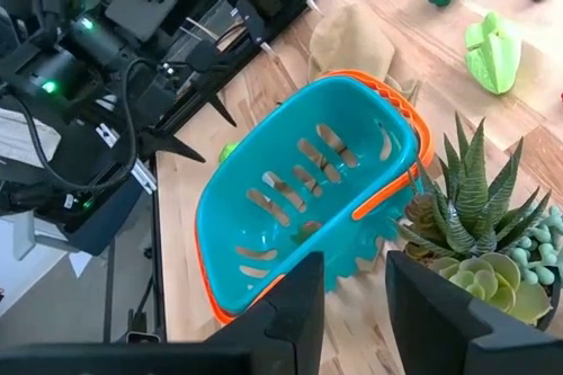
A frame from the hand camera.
**Where should a robot be, right or left of the spiky potted plant, to push it away from the side edge of the picture it's nearest?**
right

**As a diptych made by cutting this image in two, which panel shows the spiky potted plant, right or left?**
right

